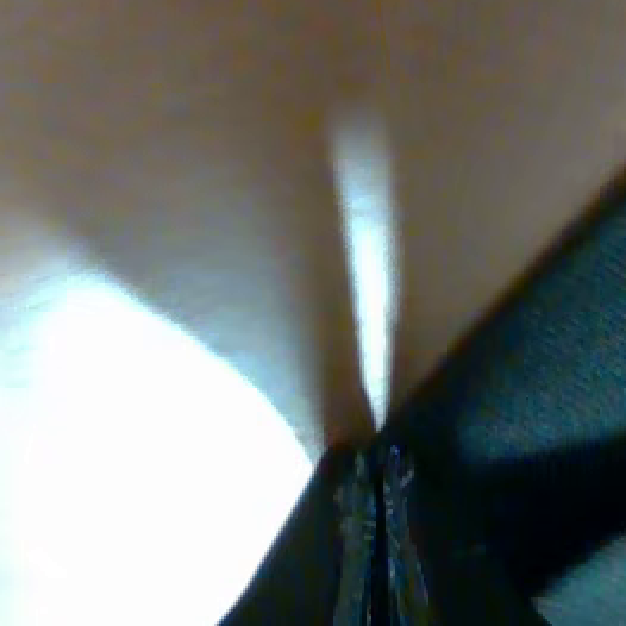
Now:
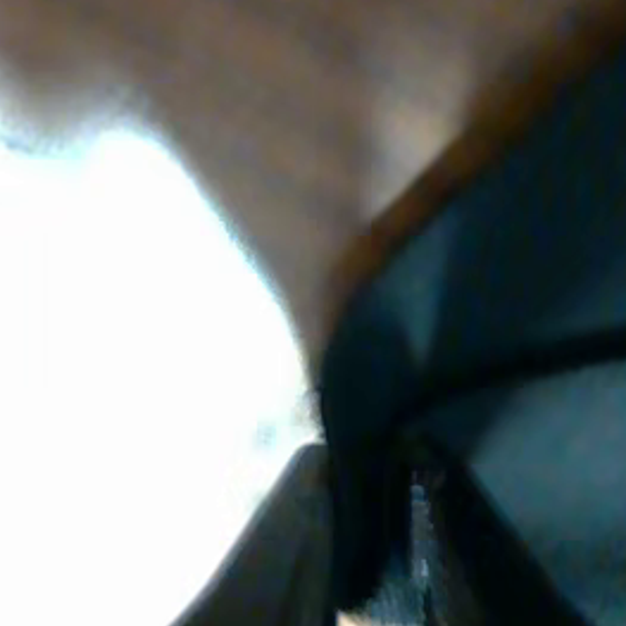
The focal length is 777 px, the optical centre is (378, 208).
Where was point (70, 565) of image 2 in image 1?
out of view
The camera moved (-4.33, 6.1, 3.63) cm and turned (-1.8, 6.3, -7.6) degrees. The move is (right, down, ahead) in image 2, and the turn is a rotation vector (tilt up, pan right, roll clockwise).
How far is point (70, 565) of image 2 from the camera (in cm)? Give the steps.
Match in image 1: out of view, so can't triangulate
Depth ≈ 11.9 cm
